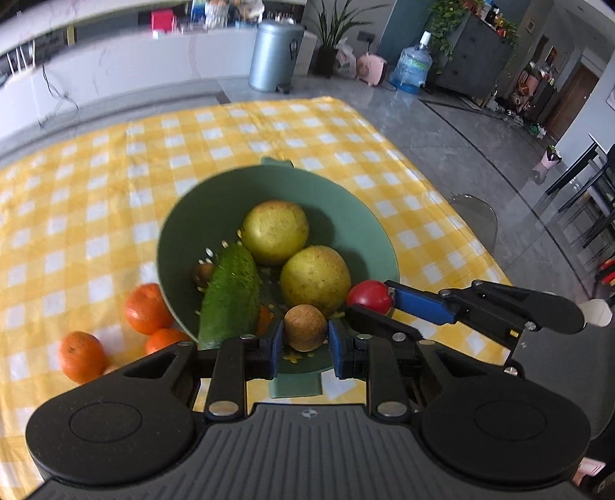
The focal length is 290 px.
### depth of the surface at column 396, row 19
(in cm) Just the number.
171

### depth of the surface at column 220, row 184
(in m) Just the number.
0.25

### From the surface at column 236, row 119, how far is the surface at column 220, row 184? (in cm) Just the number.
26

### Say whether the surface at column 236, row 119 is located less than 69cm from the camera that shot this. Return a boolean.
true

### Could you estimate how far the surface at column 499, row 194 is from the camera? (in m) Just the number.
1.46

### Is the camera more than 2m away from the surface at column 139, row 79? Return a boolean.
false

